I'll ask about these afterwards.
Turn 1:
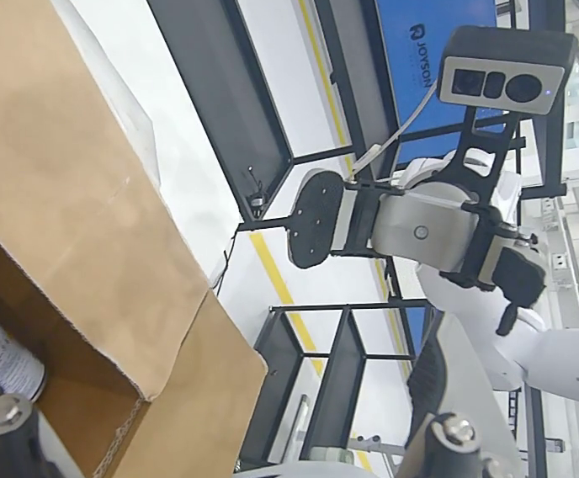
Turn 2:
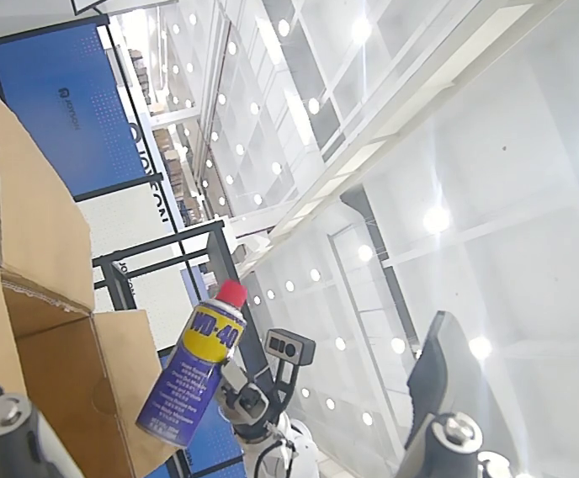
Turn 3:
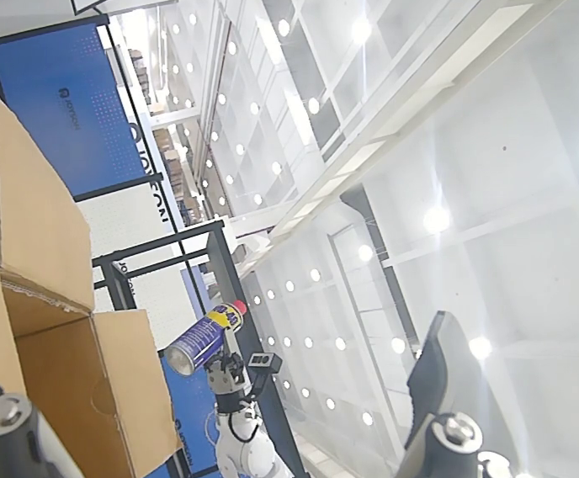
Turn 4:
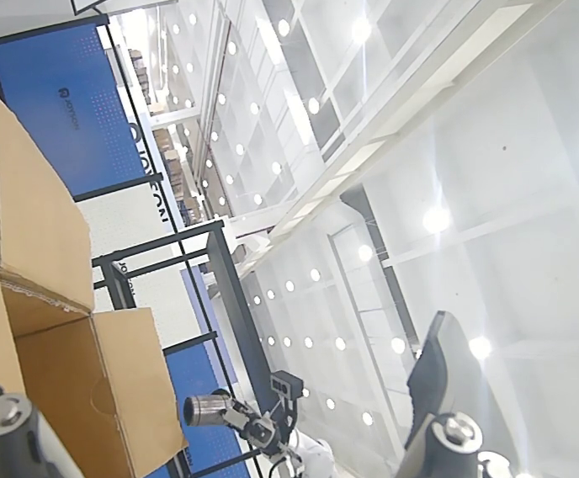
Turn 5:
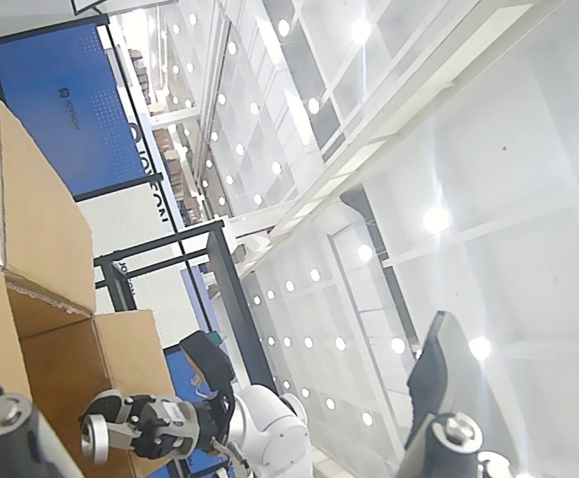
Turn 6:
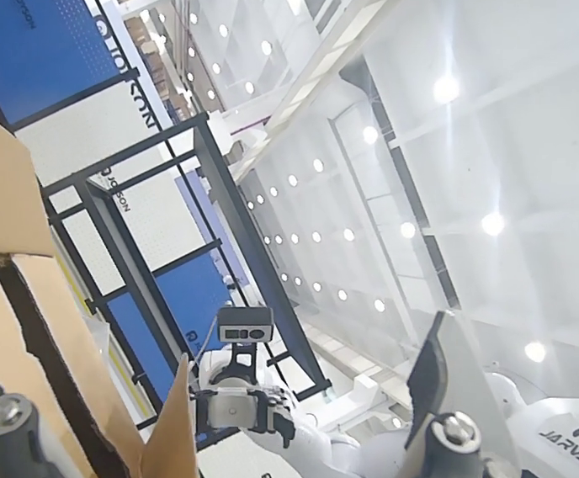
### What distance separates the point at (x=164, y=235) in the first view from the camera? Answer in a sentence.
The depth is 287 millimetres.

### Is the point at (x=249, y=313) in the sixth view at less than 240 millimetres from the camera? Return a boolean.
false

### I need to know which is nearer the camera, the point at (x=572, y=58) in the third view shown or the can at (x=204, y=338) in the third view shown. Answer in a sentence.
The closer one is the can at (x=204, y=338) in the third view shown.

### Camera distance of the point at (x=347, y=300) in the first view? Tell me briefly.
Looks like 2891 millimetres.

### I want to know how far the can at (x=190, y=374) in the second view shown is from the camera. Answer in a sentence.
The depth is 412 millimetres.

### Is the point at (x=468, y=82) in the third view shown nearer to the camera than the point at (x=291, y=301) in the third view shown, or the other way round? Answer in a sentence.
The point at (x=468, y=82) in the third view shown is closest.

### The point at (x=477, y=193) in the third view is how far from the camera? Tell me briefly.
5386 millimetres.

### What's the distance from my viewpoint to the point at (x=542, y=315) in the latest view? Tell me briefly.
Looks like 5247 millimetres.

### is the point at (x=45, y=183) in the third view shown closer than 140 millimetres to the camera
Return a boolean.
false

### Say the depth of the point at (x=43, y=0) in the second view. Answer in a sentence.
It's about 3064 millimetres away.

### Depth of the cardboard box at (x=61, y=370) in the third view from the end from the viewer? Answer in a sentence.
The camera is 468 millimetres from the cardboard box at (x=61, y=370) in the third view from the end.

